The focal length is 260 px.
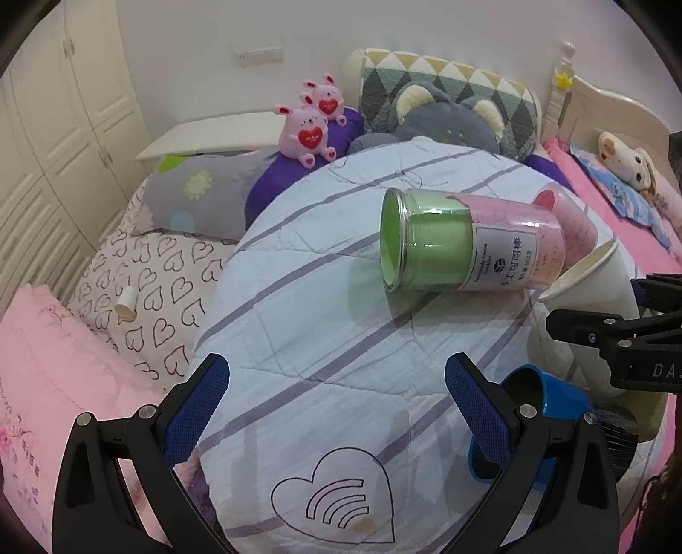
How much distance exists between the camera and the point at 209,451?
0.390 ft

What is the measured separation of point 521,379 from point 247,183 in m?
0.812

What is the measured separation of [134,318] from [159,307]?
0.338 ft

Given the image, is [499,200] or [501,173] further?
[501,173]

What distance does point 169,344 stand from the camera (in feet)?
1.947

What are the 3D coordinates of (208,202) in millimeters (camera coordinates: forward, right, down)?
(765, -415, -254)

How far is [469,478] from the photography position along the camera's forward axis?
102 millimetres

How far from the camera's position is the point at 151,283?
0.709m

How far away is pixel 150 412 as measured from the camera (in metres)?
0.061

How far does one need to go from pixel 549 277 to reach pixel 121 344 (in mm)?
930

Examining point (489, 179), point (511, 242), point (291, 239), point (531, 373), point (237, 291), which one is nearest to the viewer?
point (531, 373)

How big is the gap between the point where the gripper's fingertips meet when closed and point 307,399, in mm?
36

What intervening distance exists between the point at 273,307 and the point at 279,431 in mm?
80

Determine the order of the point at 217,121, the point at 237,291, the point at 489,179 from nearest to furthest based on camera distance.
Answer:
the point at 237,291
the point at 489,179
the point at 217,121

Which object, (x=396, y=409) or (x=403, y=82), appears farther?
(x=403, y=82)

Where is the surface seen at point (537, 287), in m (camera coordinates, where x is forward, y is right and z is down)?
(0.147, 0.144, 0.005)

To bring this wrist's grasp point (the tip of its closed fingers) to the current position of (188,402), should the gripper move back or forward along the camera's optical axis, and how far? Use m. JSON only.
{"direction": "back", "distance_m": 0.059}

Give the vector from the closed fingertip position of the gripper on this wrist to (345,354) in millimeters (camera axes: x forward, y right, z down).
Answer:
(22, 6, 10)

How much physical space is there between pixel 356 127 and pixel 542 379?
0.818m

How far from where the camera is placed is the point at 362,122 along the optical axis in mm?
762

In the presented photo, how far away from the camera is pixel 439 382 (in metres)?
0.139

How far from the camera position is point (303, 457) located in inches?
4.58

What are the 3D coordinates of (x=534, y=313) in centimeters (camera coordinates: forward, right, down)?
(16.4, 15.8, 2.6)

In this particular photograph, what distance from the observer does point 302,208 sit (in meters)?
0.231

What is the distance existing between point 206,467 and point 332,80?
0.849 meters

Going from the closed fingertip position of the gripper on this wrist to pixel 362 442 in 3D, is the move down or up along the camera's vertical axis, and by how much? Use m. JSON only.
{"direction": "down", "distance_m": 0.053}

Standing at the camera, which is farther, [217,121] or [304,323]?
[217,121]
